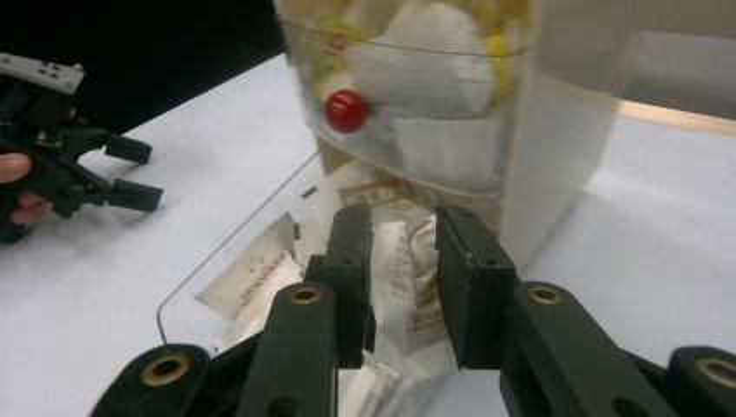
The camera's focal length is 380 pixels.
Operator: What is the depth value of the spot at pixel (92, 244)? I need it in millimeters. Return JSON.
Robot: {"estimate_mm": 317}
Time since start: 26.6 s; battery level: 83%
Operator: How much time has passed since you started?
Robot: 26.6 seconds have passed since the start.
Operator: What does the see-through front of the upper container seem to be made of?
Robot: It seems to be made of clear plastic.
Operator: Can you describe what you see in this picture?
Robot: Your dark gripper is at a packet in a low clear tray on a white table, below a see-through bin with a shiny red ball and wrappers in it, while a hand holds another dark gripper at the left.
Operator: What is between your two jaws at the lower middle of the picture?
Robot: It is a white packet with brown printing on it.
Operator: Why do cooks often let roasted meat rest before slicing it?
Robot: Resting helps the meat keep more of its juices when it is cut.
